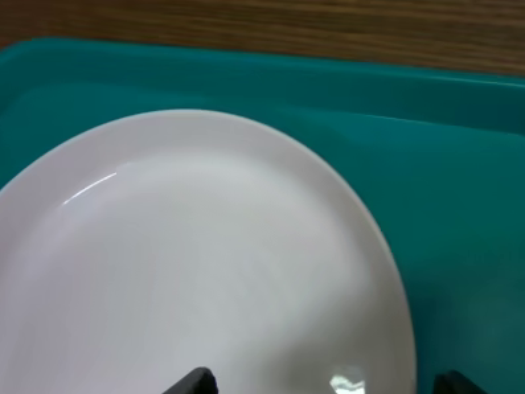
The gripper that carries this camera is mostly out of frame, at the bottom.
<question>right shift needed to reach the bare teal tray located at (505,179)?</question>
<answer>yes</answer>
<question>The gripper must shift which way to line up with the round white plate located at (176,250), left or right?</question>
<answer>left</answer>
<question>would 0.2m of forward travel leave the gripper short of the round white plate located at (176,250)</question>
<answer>no</answer>
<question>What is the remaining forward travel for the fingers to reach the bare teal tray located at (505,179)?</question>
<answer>~0.080m</answer>
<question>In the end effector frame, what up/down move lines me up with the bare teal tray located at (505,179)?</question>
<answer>0.024m up</answer>
